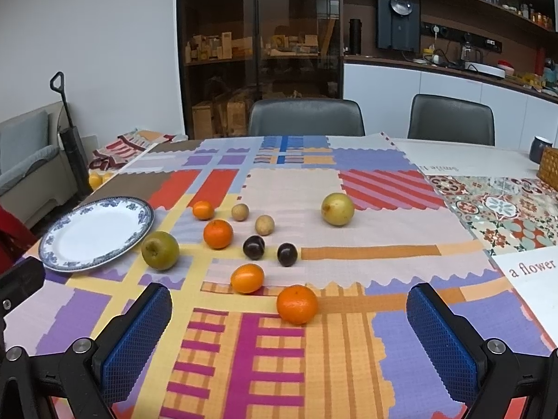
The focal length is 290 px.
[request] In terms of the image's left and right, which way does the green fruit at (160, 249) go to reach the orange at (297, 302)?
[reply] Right
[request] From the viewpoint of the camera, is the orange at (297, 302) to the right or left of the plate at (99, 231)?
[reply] Right
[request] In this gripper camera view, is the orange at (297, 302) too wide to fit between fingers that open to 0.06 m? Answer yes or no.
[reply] No
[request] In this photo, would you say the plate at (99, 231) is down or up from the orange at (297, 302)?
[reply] Up
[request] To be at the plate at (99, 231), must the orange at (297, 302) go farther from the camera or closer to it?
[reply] Farther
